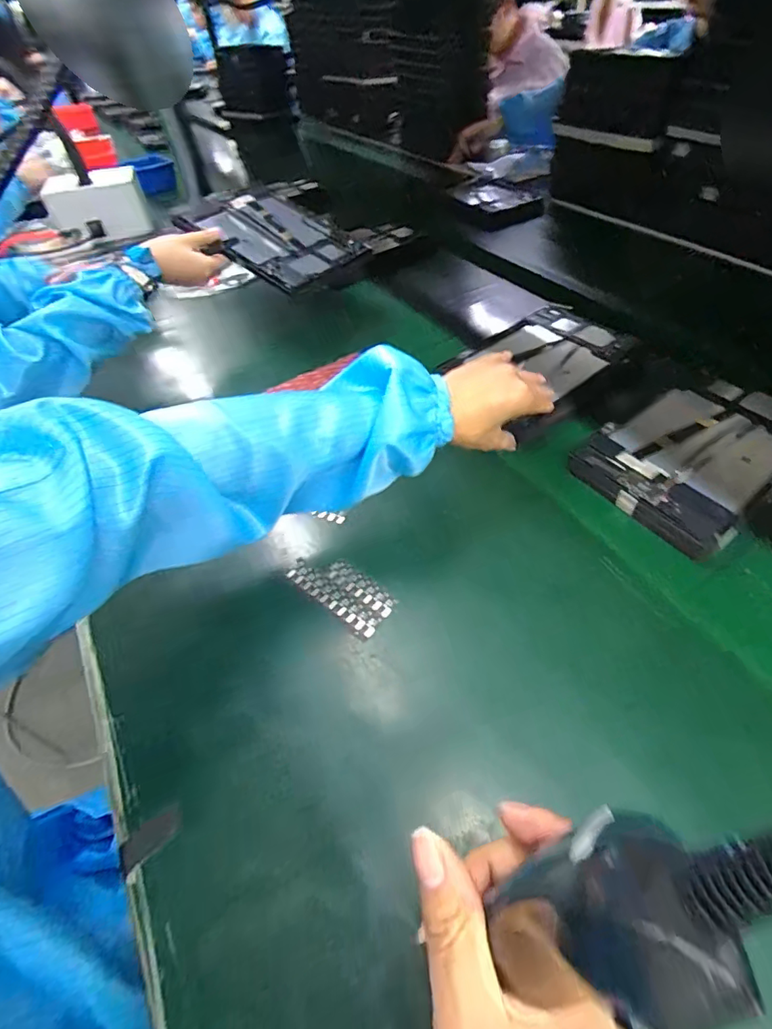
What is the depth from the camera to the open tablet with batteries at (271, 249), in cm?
69.2
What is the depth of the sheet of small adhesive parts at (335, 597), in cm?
41.8
